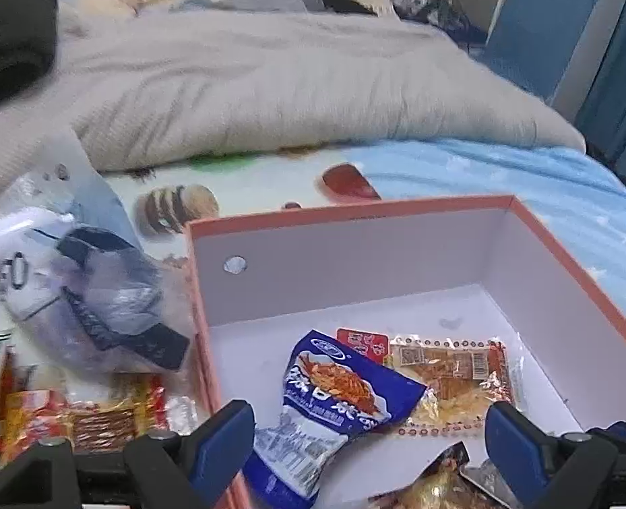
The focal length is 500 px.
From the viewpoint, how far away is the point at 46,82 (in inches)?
22.67

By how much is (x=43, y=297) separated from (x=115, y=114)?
299mm

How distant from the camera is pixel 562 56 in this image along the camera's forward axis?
1373 millimetres

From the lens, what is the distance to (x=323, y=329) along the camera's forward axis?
448mm

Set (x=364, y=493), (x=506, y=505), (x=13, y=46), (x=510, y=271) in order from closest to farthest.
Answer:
(x=506, y=505) → (x=364, y=493) → (x=510, y=271) → (x=13, y=46)

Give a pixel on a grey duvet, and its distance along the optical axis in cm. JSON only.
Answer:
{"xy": [251, 86], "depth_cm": 67.4}

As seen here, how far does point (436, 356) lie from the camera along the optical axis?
41.8cm

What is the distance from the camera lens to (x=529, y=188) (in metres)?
0.684

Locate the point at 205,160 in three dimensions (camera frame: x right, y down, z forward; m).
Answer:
(-0.141, -0.122, 0.639)

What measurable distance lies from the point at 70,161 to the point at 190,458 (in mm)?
473

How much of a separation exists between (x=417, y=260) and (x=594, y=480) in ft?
1.289

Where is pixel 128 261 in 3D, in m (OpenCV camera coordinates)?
(-0.144, 0.004, 0.374)

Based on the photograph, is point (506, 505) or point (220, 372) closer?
point (506, 505)

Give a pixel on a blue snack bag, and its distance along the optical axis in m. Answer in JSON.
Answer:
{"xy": [319, 416], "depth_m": 0.342}

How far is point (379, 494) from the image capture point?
1.044 feet

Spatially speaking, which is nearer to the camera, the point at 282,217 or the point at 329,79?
the point at 282,217

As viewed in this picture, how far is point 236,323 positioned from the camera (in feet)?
1.454

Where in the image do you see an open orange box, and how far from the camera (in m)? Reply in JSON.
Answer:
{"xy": [569, 319], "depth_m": 0.387}

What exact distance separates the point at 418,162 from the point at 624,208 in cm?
35.0

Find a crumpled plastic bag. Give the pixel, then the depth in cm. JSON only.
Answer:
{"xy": [96, 288], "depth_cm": 36.1}

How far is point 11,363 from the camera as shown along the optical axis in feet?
1.233
